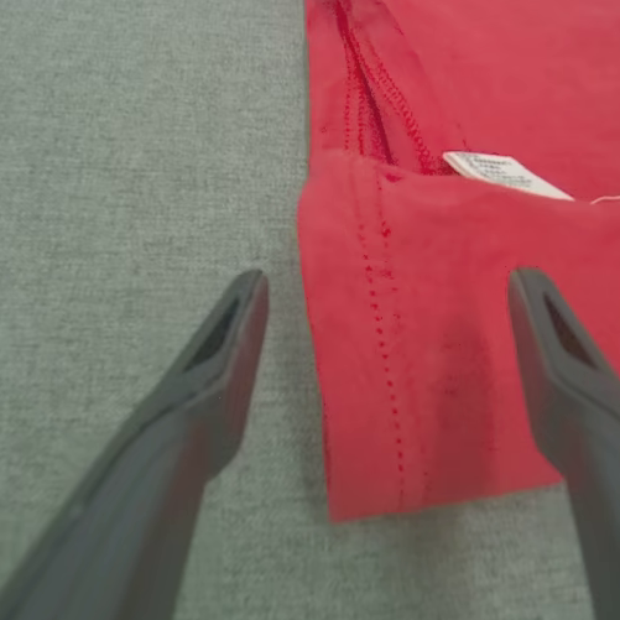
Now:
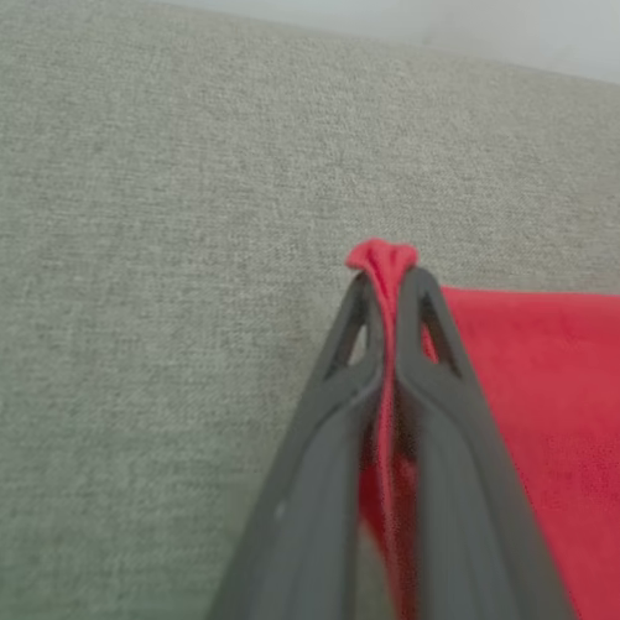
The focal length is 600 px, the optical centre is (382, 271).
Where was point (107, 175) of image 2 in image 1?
out of view
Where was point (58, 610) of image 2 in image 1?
[218, 54]
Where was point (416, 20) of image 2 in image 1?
out of view
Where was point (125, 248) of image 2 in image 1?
out of view
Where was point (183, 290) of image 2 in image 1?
out of view
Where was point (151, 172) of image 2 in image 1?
out of view
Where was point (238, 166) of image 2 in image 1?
out of view
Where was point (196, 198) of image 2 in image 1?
out of view
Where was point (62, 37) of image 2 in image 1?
out of view
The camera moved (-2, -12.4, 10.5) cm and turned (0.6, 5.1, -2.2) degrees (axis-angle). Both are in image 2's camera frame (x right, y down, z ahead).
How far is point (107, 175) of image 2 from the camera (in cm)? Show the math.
Match in image 1: out of view, so can't triangulate
Depth by eye ≈ 15.1 cm
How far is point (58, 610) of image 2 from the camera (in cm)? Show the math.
Match in image 1: (218, 54)
Lens distortion: too large to triangulate
Depth by eye ≈ 8.8 cm
